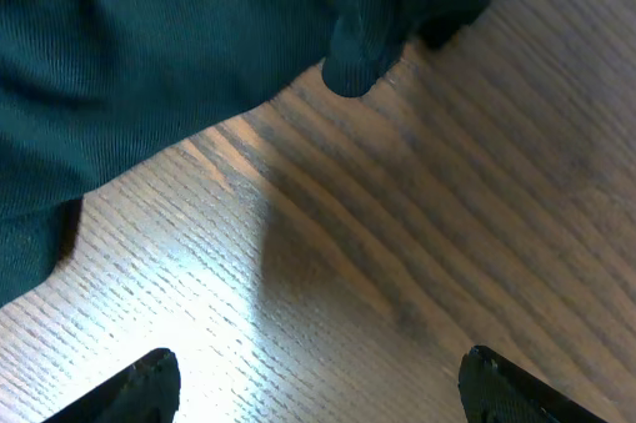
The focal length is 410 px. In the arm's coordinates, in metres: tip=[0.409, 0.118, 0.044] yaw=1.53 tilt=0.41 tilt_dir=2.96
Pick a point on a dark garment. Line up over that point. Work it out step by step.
Dark garment: pixel (70, 85)
Going straight down, the gripper lands at: (310, 310)
Gap right in the image ≈ -0.073 m
Gap up in the image ≈ 0.074 m
Image right, in the arm's axes = (cos(yaw), sin(yaw)) = (cos(1.53), sin(1.53)) = (0.041, 0.999)
Image up, in the arm's axes = (-sin(yaw), cos(yaw)) = (-0.999, 0.041)
Move = gap right × image right + gap up × image up = -0.073 × (0.041, 0.999) + 0.074 × (-0.999, 0.041) = (-0.077, -0.070) m
New position = tip + move = (0.409, 0.118) + (-0.077, -0.070) = (0.332, 0.048) m
Length of the move = √((-0.077)² + (-0.070)²) = 0.104 m
Lined up before the move (within 0.02 m)? 0.104 ≥ 0.02, so no
